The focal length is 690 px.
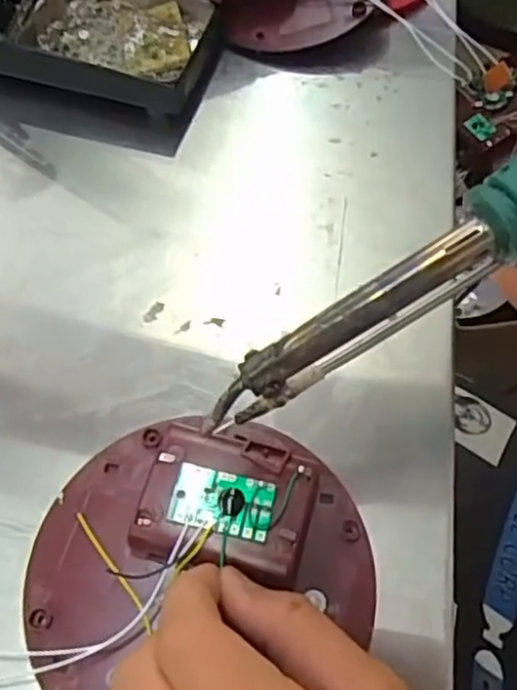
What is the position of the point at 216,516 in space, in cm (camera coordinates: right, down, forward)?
(-1.5, 6.0, 24.2)

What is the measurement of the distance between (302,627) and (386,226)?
7.74 inches

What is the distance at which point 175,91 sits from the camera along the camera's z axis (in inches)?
13.74

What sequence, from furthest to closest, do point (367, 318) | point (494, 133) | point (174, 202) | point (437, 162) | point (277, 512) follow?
point (494, 133) > point (174, 202) > point (437, 162) > point (277, 512) > point (367, 318)

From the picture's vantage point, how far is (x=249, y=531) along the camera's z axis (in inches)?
9.44

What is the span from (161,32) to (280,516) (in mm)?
269

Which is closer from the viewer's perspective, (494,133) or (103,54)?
(103,54)

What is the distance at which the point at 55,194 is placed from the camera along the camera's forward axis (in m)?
0.488

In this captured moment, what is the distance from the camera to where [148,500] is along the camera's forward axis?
0.246 meters

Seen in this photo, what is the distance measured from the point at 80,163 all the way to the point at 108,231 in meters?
0.052

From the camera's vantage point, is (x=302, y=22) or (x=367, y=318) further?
(x=302, y=22)

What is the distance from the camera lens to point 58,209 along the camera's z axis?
19.28 inches

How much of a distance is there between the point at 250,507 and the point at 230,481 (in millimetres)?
12

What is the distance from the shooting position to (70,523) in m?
0.255

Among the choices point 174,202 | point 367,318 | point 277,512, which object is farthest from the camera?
point 174,202

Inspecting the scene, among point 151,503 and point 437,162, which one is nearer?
point 151,503

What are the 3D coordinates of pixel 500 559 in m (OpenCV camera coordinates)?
(0.130, 0.115, 0.368)

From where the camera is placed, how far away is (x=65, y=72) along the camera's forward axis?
35.7 cm

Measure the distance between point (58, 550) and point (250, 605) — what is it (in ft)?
0.265

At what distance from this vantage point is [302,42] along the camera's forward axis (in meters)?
0.385

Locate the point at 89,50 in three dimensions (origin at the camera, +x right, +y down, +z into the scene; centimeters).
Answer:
(-9.3, -16.2, 37.6)

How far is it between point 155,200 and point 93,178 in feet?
0.161

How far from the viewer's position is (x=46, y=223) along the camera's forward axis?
0.488m
